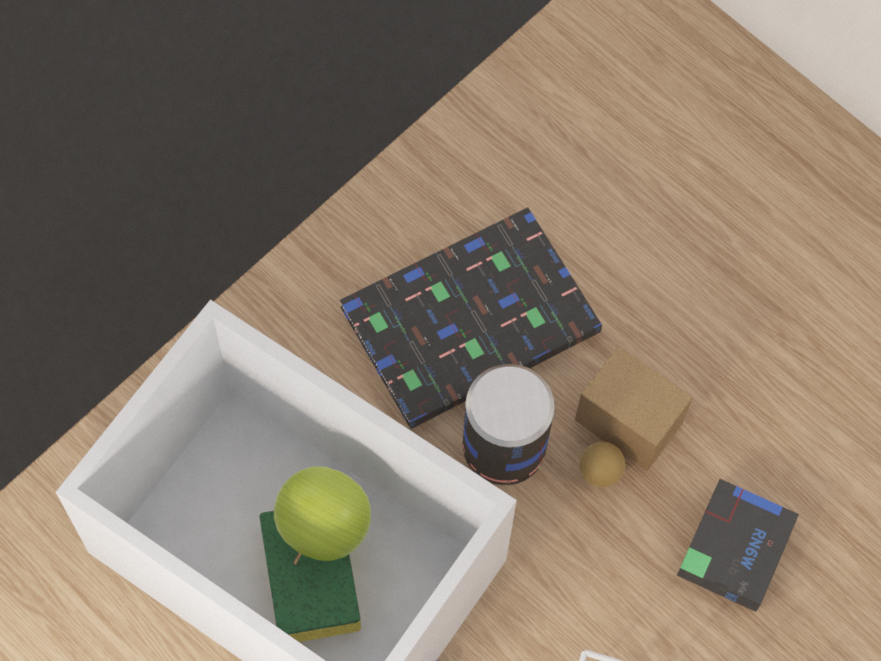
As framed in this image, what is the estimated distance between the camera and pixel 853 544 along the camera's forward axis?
168.2 cm

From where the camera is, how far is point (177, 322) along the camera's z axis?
8.000 ft

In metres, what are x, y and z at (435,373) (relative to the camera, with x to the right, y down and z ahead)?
(-0.004, 0.038, 1.719)

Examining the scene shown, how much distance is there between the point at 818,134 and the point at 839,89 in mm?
46

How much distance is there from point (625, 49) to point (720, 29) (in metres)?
0.097

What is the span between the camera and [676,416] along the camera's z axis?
1.653 metres

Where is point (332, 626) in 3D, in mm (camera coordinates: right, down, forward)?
(-90, 246, 1607)

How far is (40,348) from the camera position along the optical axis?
242.2cm

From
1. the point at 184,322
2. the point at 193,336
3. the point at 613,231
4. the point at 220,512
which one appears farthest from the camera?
the point at 184,322

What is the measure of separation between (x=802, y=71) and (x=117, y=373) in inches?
38.57

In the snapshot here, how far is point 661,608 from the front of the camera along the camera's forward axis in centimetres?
165.7

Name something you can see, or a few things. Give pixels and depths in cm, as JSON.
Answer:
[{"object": "box", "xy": [738, 545], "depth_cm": 165.2}]

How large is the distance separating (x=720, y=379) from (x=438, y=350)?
0.839ft

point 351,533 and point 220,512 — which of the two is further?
point 220,512

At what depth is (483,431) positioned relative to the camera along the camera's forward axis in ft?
5.250

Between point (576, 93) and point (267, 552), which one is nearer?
point (267, 552)

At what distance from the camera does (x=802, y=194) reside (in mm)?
1813

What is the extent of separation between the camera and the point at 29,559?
1664 mm
